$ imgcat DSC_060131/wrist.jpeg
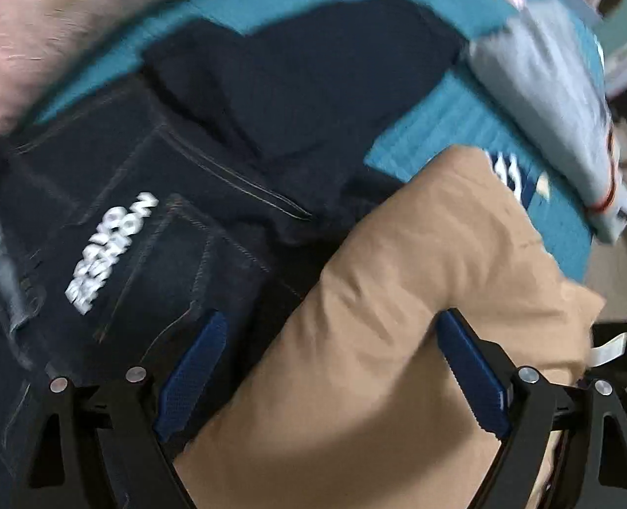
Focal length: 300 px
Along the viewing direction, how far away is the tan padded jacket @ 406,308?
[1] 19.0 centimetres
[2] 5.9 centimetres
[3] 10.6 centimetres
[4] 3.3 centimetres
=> [3]
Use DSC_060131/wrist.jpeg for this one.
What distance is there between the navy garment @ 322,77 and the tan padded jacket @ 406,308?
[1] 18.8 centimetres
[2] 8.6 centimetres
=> [1]
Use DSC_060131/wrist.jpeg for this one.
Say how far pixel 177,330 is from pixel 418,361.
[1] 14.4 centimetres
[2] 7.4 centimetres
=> [1]
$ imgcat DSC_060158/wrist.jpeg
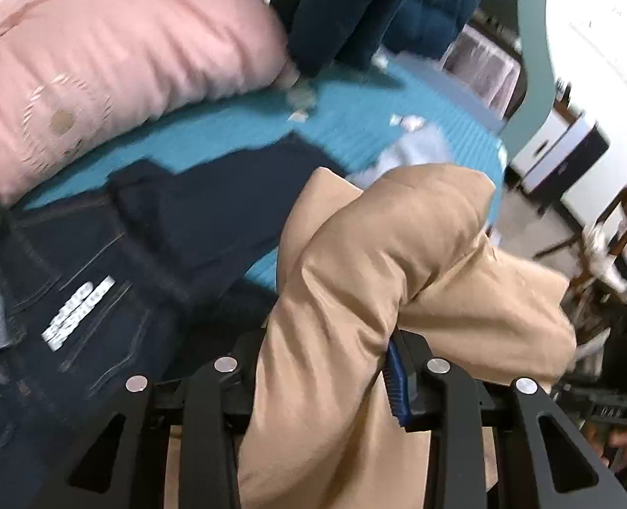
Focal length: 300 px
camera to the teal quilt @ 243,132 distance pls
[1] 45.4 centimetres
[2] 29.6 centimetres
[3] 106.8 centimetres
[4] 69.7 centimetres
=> [1]
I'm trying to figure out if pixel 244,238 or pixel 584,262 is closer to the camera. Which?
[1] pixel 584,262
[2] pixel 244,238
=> [2]
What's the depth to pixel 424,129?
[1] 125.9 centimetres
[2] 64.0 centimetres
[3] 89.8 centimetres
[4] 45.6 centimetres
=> [4]
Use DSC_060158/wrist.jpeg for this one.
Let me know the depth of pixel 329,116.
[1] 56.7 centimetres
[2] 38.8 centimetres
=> [1]
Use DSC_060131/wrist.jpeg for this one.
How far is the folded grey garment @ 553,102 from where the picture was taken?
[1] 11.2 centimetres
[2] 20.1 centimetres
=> [2]
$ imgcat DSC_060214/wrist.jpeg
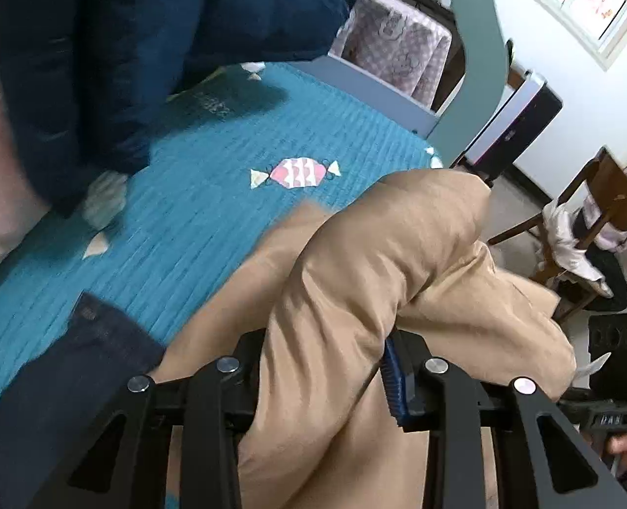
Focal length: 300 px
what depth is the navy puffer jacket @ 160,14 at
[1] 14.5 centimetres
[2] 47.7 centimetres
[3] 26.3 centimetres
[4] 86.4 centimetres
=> [1]
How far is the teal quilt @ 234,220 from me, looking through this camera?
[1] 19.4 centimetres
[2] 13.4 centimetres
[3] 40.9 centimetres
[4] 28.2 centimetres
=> [3]
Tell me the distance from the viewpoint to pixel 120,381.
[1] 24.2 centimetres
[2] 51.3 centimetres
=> [1]
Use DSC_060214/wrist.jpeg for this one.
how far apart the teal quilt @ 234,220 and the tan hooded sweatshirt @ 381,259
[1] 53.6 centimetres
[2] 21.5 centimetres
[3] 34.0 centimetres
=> [3]
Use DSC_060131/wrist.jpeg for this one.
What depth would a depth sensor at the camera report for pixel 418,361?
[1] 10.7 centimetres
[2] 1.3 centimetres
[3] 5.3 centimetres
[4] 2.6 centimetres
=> [1]
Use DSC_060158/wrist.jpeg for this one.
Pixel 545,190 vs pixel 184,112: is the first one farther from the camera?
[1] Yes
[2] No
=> [1]
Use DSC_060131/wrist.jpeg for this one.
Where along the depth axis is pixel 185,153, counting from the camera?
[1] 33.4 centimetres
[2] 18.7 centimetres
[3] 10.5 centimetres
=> [2]
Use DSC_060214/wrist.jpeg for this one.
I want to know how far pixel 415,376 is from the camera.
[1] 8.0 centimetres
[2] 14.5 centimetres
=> [1]
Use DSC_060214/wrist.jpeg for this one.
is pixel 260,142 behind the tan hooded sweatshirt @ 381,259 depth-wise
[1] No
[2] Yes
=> [2]
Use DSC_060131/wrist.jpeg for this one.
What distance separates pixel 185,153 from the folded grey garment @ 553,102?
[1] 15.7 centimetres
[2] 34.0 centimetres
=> [2]
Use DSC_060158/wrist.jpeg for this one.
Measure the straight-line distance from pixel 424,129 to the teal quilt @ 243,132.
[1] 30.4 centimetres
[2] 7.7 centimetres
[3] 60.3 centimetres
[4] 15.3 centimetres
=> [1]
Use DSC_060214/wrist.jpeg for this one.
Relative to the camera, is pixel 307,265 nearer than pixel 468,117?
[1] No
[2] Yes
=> [2]
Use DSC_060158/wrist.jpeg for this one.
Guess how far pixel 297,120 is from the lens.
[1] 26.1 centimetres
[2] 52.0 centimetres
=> [2]
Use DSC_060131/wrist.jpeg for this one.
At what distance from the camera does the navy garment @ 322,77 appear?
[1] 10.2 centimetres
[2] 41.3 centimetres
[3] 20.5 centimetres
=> [3]
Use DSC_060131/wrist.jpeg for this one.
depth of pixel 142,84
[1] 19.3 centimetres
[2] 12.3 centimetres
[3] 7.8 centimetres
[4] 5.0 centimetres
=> [1]
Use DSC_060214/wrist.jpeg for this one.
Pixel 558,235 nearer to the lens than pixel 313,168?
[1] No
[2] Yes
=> [1]
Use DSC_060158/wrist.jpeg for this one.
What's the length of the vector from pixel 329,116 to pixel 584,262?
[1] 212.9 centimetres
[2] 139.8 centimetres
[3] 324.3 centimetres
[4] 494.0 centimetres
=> [2]
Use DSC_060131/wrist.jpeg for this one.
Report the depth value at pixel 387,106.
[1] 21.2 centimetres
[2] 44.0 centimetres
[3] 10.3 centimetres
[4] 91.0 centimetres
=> [1]
